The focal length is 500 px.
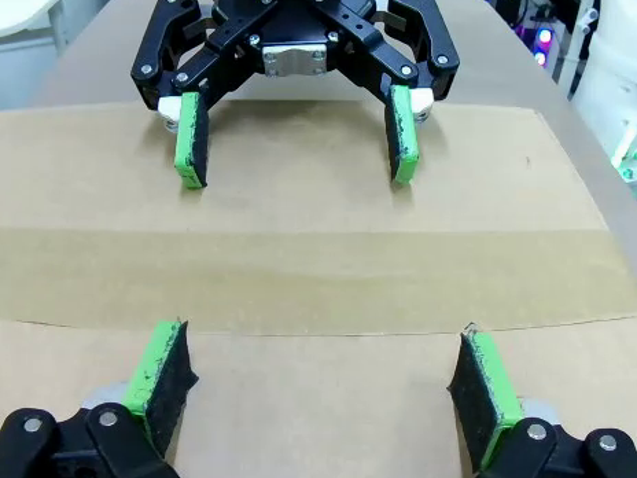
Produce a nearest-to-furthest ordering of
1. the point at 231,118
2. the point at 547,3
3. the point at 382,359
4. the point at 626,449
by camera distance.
the point at 626,449, the point at 382,359, the point at 231,118, the point at 547,3

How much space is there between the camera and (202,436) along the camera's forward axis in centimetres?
13.2

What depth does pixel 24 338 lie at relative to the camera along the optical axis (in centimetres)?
14.9

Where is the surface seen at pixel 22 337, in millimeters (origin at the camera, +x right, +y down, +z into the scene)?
(-102, 35, 149)

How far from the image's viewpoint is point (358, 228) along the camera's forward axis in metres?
0.193

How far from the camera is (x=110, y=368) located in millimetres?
145

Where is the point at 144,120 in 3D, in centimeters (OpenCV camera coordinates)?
(-9.0, -6.1, 24.3)

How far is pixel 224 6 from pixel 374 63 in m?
0.078

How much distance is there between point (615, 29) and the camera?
51.2 centimetres

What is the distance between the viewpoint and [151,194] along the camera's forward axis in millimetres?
203

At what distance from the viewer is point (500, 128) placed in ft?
0.819

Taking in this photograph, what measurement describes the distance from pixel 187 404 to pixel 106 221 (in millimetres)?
89

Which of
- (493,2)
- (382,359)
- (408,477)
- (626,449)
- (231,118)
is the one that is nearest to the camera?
(626,449)

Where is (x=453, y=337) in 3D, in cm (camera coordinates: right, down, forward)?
(4.5, 3.3, 15.9)

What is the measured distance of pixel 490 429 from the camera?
0.104 metres

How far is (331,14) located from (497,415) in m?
0.185

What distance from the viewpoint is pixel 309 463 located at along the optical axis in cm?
12.8

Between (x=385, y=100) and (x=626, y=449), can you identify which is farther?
(x=385, y=100)

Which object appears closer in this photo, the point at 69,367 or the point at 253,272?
the point at 69,367

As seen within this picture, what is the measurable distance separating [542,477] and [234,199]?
0.154 metres

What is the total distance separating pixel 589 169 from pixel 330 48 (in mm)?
309

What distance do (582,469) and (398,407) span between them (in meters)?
0.062
